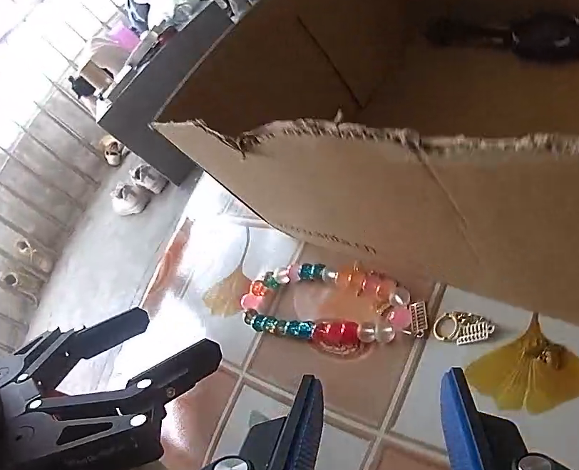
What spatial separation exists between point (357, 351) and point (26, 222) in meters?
2.607

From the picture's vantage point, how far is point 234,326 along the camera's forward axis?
27.7 centimetres

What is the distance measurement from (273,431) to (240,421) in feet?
0.523

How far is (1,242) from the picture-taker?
84.94 inches

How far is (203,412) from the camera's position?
25.4cm

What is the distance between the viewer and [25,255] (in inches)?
89.27

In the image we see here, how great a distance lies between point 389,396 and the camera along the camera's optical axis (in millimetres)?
194

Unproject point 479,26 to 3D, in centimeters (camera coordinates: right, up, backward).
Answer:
(13.5, 16.3, -28.7)

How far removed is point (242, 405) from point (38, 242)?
256.6cm

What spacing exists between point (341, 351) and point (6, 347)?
8.619 ft

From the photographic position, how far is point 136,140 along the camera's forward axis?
151.4 centimetres

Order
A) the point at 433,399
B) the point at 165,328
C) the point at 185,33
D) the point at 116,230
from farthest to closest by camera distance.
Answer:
the point at 116,230, the point at 185,33, the point at 165,328, the point at 433,399

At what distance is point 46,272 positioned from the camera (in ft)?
7.774

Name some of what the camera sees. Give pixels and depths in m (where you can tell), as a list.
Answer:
- colourful bead bracelet [326, 307]
- small gold charm [463, 327]: 0.188 m
- black watch [567, 41]
- cardboard box [562, 235]

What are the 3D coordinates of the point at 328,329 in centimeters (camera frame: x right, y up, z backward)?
(2.0, -5.0, -23.0)

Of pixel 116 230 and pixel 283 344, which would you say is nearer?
pixel 283 344

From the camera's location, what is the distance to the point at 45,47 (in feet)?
7.034

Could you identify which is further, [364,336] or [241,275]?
[241,275]
